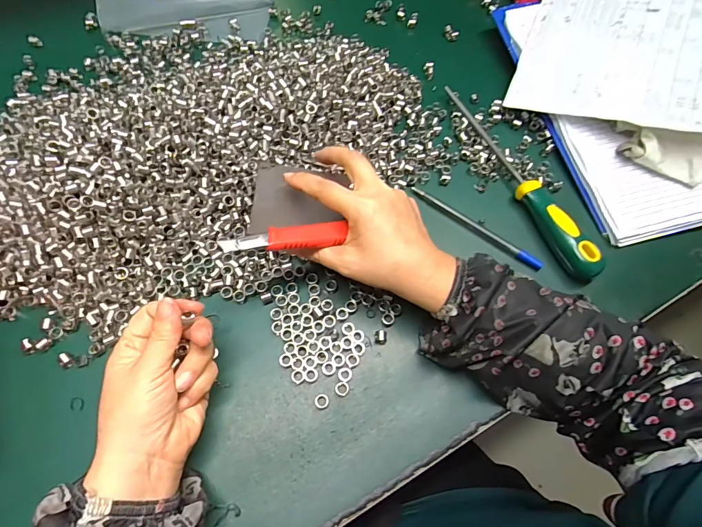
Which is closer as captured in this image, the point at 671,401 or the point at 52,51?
the point at 671,401

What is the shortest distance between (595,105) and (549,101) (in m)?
0.04

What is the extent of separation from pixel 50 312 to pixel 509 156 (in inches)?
17.59

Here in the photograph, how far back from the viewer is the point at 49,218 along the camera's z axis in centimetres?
32.9

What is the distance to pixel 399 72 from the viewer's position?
455 millimetres

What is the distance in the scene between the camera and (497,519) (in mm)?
284

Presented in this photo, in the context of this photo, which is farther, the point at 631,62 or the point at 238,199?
the point at 631,62

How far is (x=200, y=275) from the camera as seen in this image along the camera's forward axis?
344mm

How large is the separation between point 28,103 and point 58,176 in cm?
15.0

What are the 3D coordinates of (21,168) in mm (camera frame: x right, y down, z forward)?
(-286, -82, 343)

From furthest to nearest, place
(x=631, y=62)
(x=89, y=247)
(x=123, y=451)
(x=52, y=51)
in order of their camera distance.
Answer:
(x=52, y=51), (x=631, y=62), (x=89, y=247), (x=123, y=451)

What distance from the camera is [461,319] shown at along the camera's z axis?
280 mm

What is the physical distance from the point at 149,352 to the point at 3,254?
0.602ft

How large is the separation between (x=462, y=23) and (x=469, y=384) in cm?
45.5

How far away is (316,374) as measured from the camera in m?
0.32

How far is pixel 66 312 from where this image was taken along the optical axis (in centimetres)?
32.5

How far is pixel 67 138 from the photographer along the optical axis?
0.35 meters

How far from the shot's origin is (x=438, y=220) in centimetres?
39.5

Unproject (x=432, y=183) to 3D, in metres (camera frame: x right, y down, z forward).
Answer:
(0.083, -0.082, 0.407)

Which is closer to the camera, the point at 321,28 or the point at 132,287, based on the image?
the point at 132,287

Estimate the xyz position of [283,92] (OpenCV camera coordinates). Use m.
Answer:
(-0.066, -0.169, 0.392)

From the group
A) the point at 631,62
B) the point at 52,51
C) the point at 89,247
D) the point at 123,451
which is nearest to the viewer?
the point at 123,451

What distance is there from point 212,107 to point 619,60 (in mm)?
420
